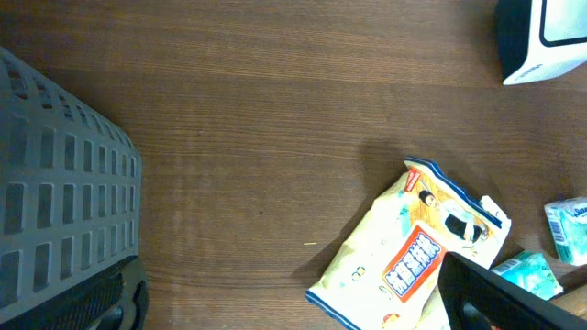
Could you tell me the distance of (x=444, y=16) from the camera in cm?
41.2

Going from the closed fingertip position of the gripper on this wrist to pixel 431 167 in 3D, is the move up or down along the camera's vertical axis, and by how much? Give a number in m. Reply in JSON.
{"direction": "up", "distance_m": 0.032}

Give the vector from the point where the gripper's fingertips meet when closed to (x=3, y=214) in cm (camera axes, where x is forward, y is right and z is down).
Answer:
(6.4, -15.6, -0.7)

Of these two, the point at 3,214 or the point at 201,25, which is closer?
the point at 3,214

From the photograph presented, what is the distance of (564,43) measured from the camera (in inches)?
13.57

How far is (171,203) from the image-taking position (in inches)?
14.62

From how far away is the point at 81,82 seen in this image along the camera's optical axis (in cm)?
37.9

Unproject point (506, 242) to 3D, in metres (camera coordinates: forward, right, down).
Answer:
(0.388, 0.279, 0.101)

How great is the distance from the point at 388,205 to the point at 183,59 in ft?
1.048

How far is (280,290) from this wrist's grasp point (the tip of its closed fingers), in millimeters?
298

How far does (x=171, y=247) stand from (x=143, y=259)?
1.46 inches

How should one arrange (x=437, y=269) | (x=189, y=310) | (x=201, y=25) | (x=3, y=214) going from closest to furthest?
(x=3, y=214), (x=437, y=269), (x=189, y=310), (x=201, y=25)

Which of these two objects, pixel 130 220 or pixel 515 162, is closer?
pixel 130 220

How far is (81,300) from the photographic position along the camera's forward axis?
2.80 inches

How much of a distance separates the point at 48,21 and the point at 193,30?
18.8cm

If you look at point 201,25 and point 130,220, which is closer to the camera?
point 130,220

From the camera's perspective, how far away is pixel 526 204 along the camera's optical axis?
15.51 inches

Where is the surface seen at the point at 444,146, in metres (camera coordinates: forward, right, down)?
(0.396, 0.200, -0.026)

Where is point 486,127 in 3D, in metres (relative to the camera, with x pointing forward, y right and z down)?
(0.401, 0.260, -0.052)

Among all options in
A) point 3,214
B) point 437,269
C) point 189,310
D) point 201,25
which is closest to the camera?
point 3,214

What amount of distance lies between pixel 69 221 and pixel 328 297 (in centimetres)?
26.7

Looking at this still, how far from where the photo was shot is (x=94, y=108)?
1.239 feet

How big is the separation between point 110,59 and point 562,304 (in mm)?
651

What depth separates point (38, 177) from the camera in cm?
18.5

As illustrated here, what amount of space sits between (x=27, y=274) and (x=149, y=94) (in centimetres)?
26.2

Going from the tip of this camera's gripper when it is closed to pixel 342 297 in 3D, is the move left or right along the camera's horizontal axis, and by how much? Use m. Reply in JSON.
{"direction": "right", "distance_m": 0.056}

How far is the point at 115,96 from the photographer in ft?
1.247
